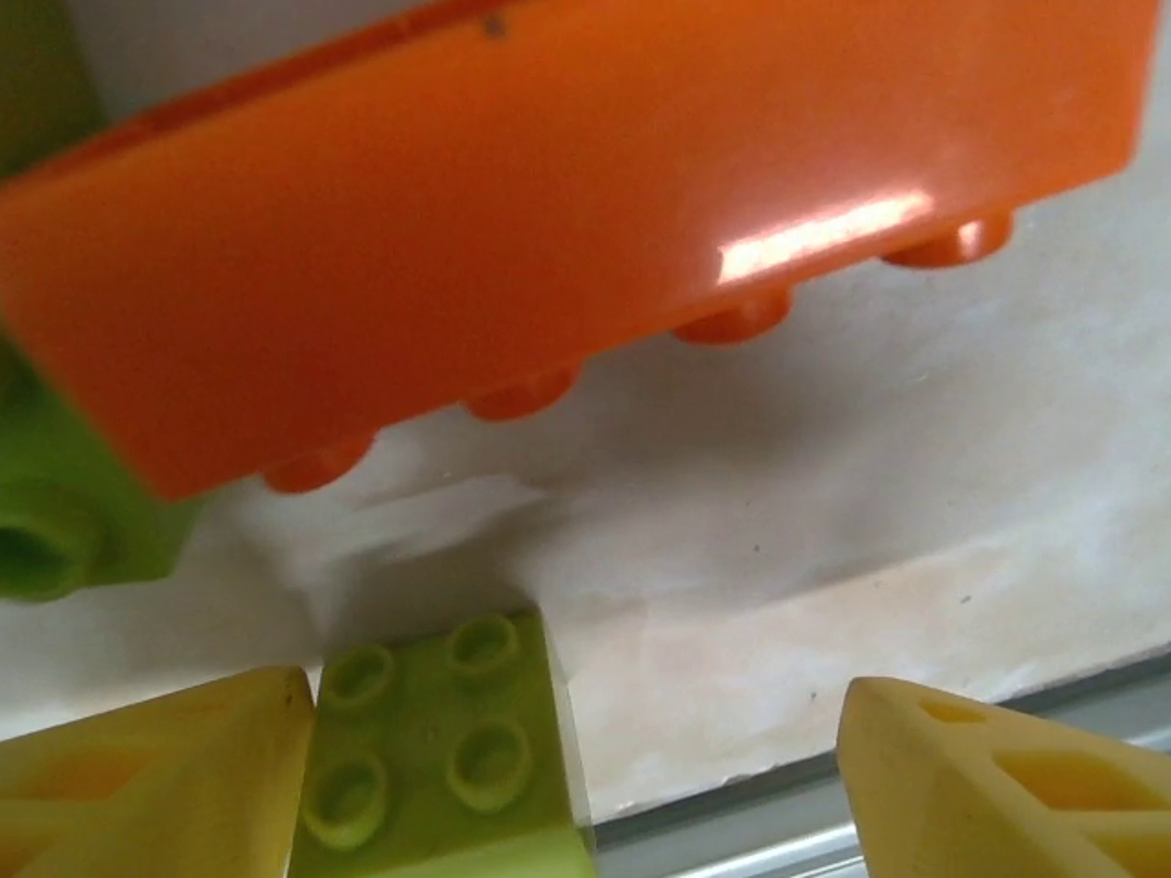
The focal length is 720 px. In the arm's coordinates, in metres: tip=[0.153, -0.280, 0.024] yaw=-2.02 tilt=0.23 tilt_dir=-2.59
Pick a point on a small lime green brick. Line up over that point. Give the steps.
Small lime green brick: pixel (449, 750)
Spot straight below the gripper: (579, 707)
Offset right in the image: about -0.017 m
Offset up in the image: about 0.005 m (as if seen from straight overhead; perspective puts the point's pixel below the landing spot)
Image right, in the arm's axes = (cos(yaw), sin(yaw)) = (cos(-2.02), sin(-2.02)) = (-0.434, -0.901)
Image up, in the arm's axes = (-sin(yaw), cos(yaw)) = (0.901, -0.434)
Move = offset right * image right + offset up * image up = -0.017 * (-0.434, -0.901) + 0.005 * (0.901, -0.434) = (0.012, 0.013) m
Target = tip + move = (0.153, -0.280) + (0.012, 0.013) = (0.165, -0.267) m
Distance to move = sqrt(0.012^2 + 0.013^2) = 0.018 m
Already lined up (within 0.02 m)? 0.018 < 0.02, so yes
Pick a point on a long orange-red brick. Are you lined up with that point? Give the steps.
Long orange-red brick: pixel (549, 220)
Spot straight below the gripper: (579, 707)
Offset right in the image: about -0.006 m
Offset up in the image: about 0.069 m
Image right, in the arm's axes = (cos(yaw), sin(yaw)) = (cos(-2.02), sin(-2.02)) = (-0.434, -0.901)
Image up, in the arm's axes = (-sin(yaw), cos(yaw)) = (0.901, -0.434)
Move = offset right * image right + offset up * image up = -0.006 * (-0.434, -0.901) + 0.069 * (0.901, -0.434) = (0.065, -0.025) m
Target = tip + move = (0.153, -0.280) + (0.065, -0.025) = (0.218, -0.305) m
Distance to move = sqrt(0.065^2 + (-0.025)^2) = 0.070 m
Lined up (within 0.02 m)? 0.070 >= 0.02, so no
